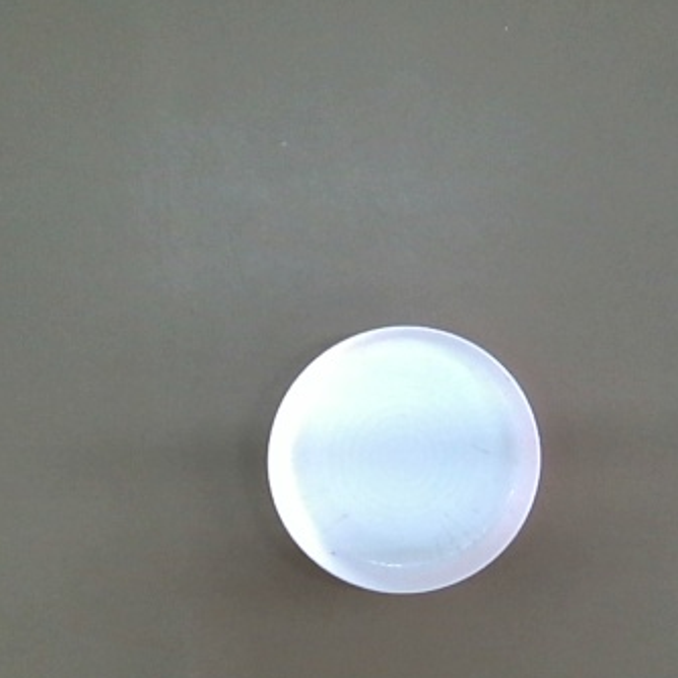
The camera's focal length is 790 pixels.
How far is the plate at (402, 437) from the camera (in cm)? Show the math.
Real size ≈ 18.4 cm
Opposite edges: (268, 459), (538, 459)
Size in the image = 538 - 268 = 270 px
Depth = focal length × real size / size in the image = 790 × 18.4 / 270 = 53.8 cm
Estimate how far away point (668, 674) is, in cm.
58.4
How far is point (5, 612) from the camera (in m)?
0.570
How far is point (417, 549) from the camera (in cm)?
56.0
